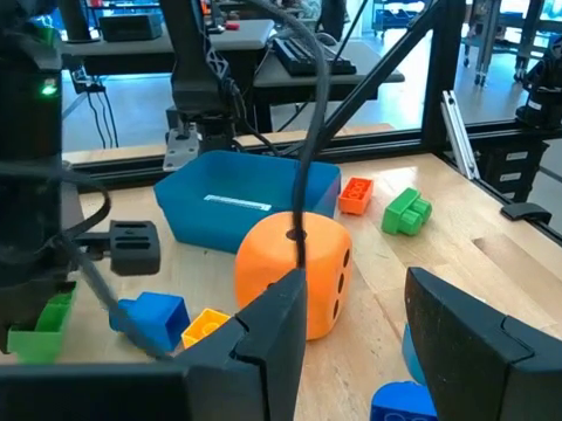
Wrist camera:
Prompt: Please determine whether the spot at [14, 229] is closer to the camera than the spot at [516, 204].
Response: Yes

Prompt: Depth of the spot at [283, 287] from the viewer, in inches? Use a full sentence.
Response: The range from the camera to the spot at [283, 287] is 3.6 in.

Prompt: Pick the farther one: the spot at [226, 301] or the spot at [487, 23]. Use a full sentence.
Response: Depth comparison of the spot at [226, 301] and the spot at [487, 23]: the farther is the spot at [487, 23].

